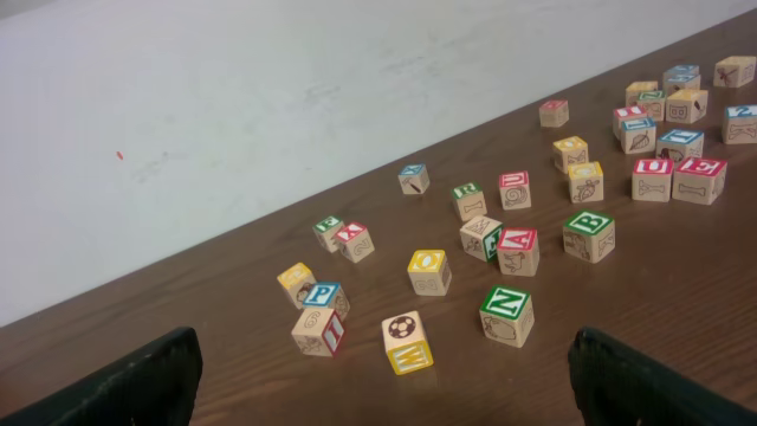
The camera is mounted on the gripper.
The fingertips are 0.174 m off the table.
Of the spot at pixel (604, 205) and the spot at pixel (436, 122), the spot at pixel (436, 122) is higher.
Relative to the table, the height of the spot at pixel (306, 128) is 0.103 m.
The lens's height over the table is 0.247 m.
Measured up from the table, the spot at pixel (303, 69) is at 0.183 m.
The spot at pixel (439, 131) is 0.017 m above the table.
